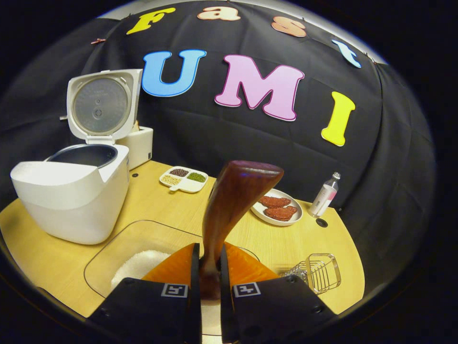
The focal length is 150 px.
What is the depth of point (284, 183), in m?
0.669
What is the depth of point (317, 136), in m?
0.540
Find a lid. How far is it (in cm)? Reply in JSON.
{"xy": [104, 91], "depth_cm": 27.6}
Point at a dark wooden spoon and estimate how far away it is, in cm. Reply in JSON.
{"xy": [246, 178], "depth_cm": 7.6}
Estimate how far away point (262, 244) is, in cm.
32.2
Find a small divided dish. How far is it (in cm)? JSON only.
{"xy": [179, 176], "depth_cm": 56.6}
